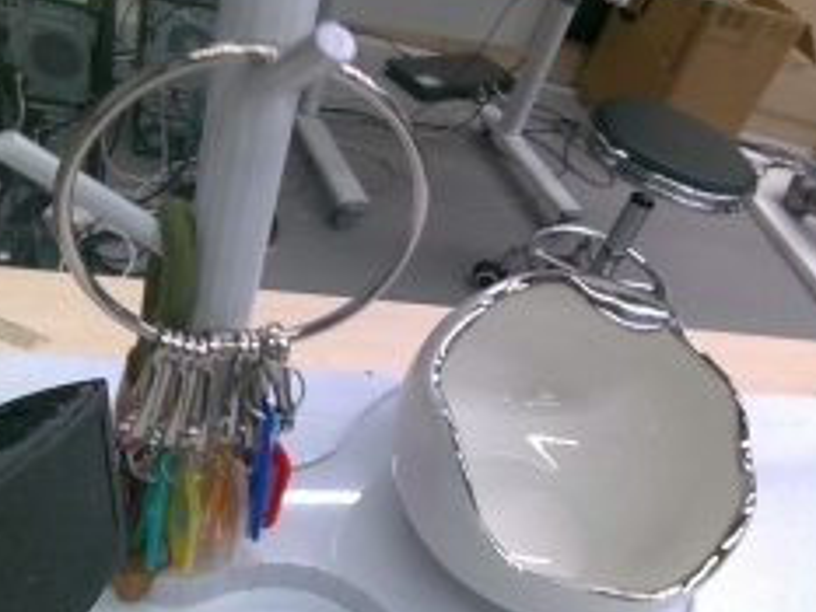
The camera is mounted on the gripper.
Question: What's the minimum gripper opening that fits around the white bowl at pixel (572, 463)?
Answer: roughly 0.130 meters

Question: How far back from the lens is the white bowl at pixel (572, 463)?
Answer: roughly 0.332 meters

